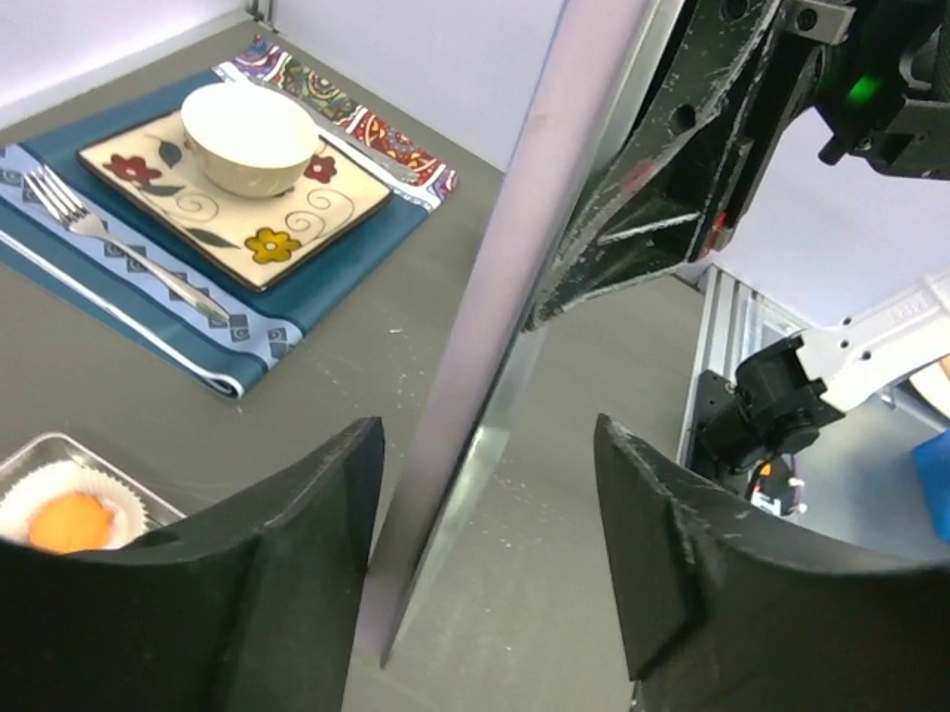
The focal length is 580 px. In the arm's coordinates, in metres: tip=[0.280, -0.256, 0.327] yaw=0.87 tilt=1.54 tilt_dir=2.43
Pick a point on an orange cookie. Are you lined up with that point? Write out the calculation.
Orange cookie: pixel (70, 522)
Where the gripper would land if lowered vertically: (330, 661)
Offset right in the picture: about -0.172 m
Offset up in the picture: about 0.059 m
Picture right, in the arm's axes = (cos(yaw), sin(yaw)) = (cos(0.87), sin(0.87)) = (0.645, 0.764)
Picture up, in the arm's axes = (-sin(yaw), cos(yaw)) = (-0.764, 0.645)
Move = offset right * picture right + offset up * picture up = -0.172 * (0.645, 0.764) + 0.059 * (-0.764, 0.645) = (-0.156, -0.093) m
Target = tip + move = (0.280, -0.256) + (-0.156, -0.093) = (0.124, -0.349) m
Length of the move = sqrt((-0.156)^2 + (-0.093)^2) = 0.182 m
Lined up (within 0.02 m)? 0.182 >= 0.02, so no
